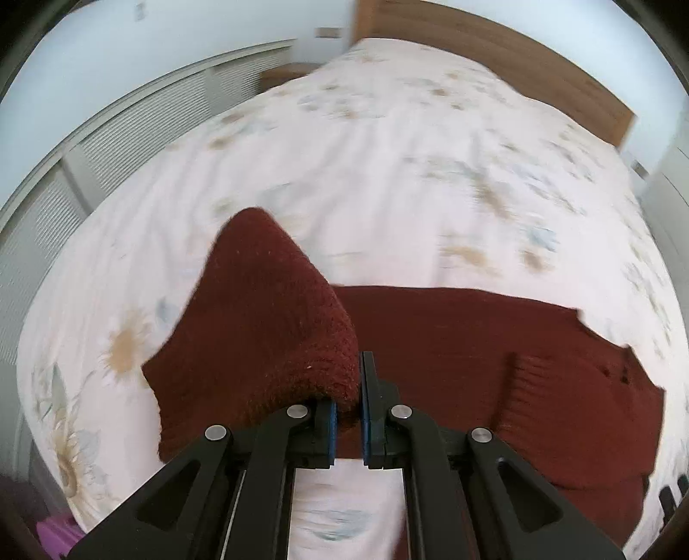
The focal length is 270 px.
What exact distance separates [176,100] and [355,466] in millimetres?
1527

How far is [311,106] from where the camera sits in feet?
1.99

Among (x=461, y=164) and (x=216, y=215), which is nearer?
(x=216, y=215)

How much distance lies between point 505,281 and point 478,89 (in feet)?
3.30

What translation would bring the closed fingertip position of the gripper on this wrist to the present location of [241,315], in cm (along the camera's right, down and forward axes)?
(-6.1, -2.1, 1.3)

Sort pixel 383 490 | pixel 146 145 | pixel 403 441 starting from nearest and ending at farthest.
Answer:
pixel 403 441
pixel 383 490
pixel 146 145

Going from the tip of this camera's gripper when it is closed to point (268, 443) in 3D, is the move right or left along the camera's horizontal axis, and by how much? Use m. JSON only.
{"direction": "left", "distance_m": 0.021}

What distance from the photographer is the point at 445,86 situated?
0.79m

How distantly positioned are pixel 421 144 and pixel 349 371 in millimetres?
601

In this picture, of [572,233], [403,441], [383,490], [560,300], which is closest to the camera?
[403,441]

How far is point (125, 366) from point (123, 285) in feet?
0.40

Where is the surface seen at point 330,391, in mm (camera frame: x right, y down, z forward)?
(-6, 33, 82)

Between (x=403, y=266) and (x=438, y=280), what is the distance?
1.93 inches

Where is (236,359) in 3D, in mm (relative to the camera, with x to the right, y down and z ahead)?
(-63, 38, 138)

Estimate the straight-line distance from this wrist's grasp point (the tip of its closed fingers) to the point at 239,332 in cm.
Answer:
6.3

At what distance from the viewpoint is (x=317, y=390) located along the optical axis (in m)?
0.08

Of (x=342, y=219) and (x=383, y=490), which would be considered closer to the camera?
(x=383, y=490)

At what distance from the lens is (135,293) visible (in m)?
0.27

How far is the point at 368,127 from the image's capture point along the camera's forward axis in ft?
1.80

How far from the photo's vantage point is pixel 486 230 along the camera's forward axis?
1.288 feet

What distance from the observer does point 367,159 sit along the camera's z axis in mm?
461

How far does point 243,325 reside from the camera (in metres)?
0.14

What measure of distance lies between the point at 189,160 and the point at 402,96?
0.72 m

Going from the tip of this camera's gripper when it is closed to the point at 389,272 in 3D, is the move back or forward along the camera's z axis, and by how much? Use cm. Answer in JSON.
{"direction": "forward", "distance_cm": 19.1}

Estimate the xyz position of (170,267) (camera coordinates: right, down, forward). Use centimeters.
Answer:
(-23.7, -3.2, 29.6)

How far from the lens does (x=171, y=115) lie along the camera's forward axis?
861mm

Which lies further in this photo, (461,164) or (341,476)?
(461,164)
